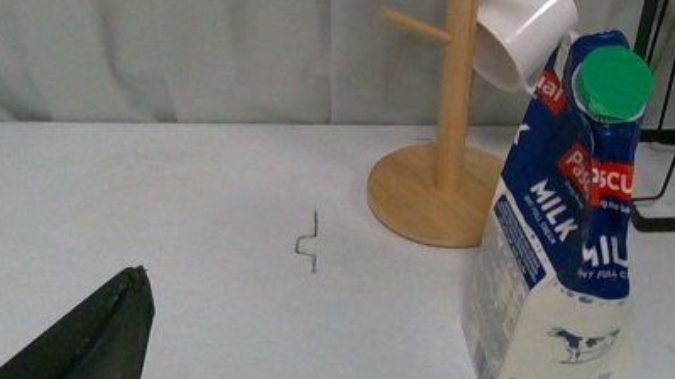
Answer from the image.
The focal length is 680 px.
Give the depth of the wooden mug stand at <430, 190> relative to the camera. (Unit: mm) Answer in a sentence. In camera coordinates, the wooden mug stand at <430, 190> has a depth of 530 mm.
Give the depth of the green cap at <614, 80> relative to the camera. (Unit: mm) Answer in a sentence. In camera coordinates, the green cap at <614, 80> has a depth of 280 mm.
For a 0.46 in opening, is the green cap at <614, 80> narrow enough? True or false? False.
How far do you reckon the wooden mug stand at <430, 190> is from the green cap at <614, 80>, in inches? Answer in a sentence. As the crow flies, the wooden mug stand at <430, 190> to the green cap at <614, 80> is 10.4 in.
